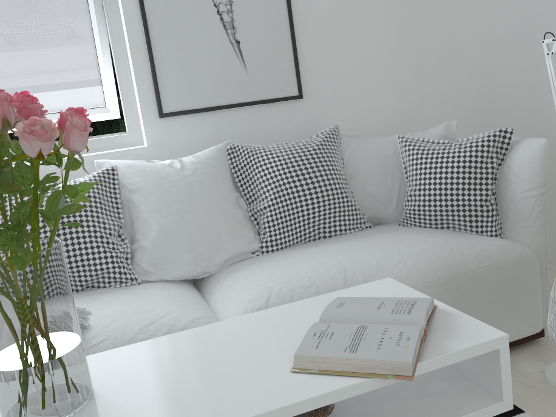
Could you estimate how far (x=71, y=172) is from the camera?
2410 millimetres

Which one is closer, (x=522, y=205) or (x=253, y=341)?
(x=253, y=341)

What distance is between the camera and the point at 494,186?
2.06 metres

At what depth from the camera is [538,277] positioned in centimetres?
197

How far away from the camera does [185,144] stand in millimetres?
2558

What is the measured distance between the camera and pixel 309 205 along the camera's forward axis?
213cm

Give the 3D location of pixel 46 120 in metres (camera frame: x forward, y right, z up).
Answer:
(0.79, -0.34, 0.13)

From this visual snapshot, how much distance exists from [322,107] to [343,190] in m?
0.70

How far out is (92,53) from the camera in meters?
2.71

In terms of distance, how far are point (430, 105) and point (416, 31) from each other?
1.33 feet

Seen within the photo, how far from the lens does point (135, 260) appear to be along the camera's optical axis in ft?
6.56

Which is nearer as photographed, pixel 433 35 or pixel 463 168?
pixel 463 168

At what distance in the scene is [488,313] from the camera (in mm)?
1909

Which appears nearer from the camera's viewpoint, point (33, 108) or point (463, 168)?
point (33, 108)

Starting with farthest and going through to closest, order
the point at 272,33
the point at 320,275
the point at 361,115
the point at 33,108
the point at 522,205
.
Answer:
the point at 361,115, the point at 272,33, the point at 522,205, the point at 320,275, the point at 33,108

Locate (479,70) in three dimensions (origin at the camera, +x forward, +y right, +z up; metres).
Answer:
(3.04, 1.14, 0.78)

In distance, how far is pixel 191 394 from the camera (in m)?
1.00

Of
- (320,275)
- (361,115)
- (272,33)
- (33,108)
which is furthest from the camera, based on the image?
(361,115)

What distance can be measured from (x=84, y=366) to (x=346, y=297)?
1.97 feet

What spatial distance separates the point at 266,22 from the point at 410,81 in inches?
33.9

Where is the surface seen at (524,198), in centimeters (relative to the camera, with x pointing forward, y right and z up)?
(199, 91, 4)

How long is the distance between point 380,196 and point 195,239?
0.83 meters

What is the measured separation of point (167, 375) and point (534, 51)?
2.50 m
